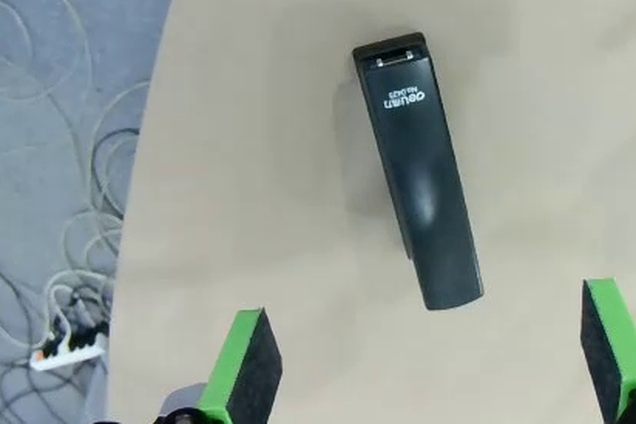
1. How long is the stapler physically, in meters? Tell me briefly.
around 0.118 metres
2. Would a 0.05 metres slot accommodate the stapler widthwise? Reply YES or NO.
YES
